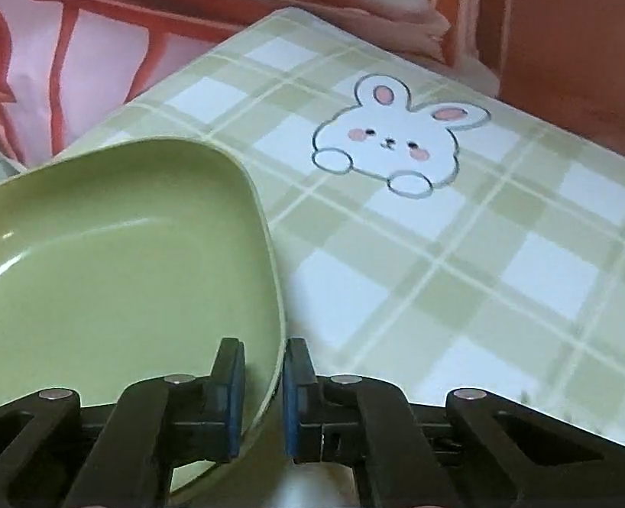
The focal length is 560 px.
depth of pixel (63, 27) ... 21.0 in
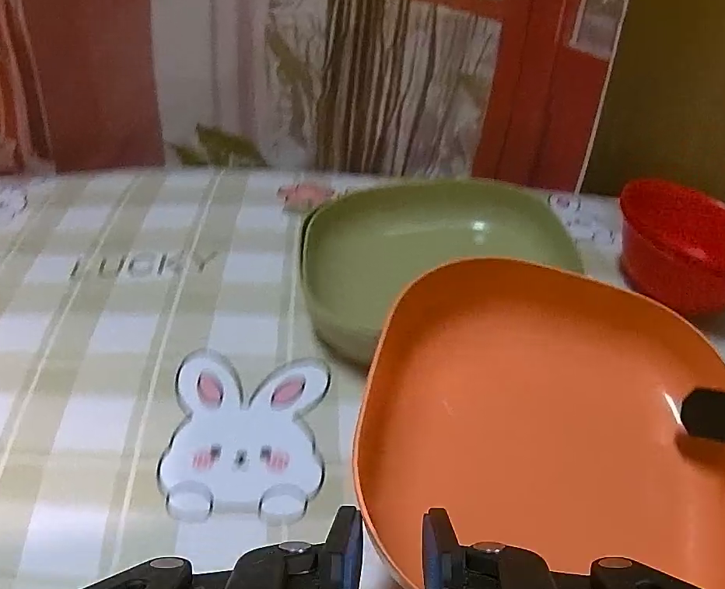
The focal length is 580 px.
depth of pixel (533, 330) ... 8.6 in
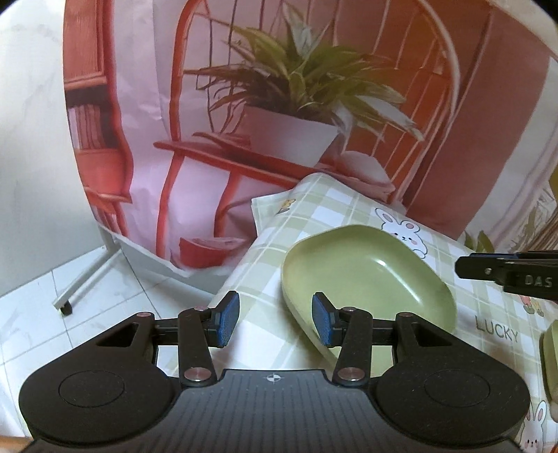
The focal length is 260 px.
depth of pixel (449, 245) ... 12.2 in
